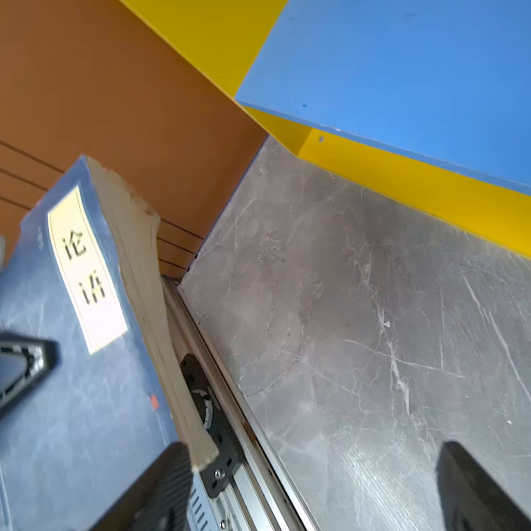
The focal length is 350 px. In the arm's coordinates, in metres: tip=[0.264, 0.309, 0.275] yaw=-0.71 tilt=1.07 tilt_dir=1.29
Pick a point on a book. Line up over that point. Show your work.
Book: pixel (73, 444)
Going straight down, the gripper lands at: (504, 449)
Offset right in the picture ≈ -0.164 m
Offset up in the picture ≈ 0.005 m
Picture right, in the arm's axes = (cos(yaw), sin(yaw)) = (cos(-0.71), sin(-0.71)) = (0.758, -0.652)
Picture up, in the arm's axes = (-sin(yaw), cos(yaw)) = (0.652, 0.758)
Move = offset right · picture right + offset up · picture up = -0.164 · (0.758, -0.652) + 0.005 · (0.652, 0.758) = (-0.121, 0.111) m
Target = tip + move = (0.264, 0.309) + (-0.121, 0.111) = (0.143, 0.420) m
Length of the move = √((-0.121)² + 0.111²) = 0.164 m
Lined up already (within 0.02 m)? 0.164 ≥ 0.02, so no
